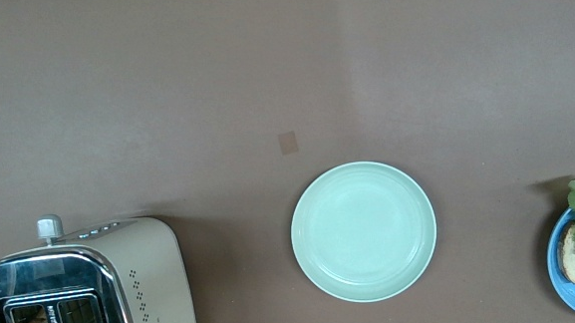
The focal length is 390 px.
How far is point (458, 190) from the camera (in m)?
0.541
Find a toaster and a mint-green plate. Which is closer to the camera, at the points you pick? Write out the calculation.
Toaster: at (107, 283), depth ≈ 39.3 cm
Mint-green plate: at (363, 223), depth ≈ 54.7 cm
Compare the depths: 39.3 < 54.7
Answer: toaster
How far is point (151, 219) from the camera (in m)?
0.542
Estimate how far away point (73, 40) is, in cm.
53.5
